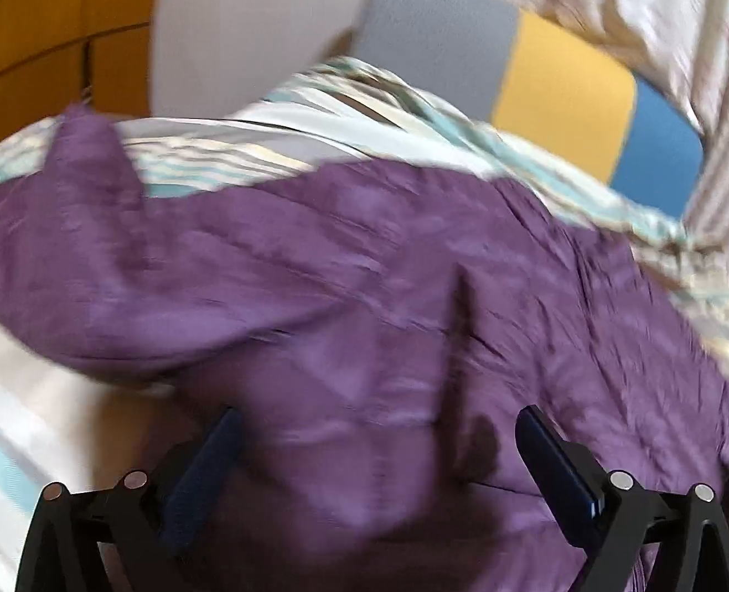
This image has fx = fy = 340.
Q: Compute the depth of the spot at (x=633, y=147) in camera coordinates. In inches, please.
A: 26.5
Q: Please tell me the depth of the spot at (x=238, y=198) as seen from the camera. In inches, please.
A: 7.3
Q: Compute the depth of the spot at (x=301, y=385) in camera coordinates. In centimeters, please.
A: 12.6
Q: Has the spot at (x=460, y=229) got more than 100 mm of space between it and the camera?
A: Yes
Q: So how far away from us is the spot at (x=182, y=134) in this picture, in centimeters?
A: 29.6
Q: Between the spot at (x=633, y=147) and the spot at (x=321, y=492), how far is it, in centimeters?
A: 107.7
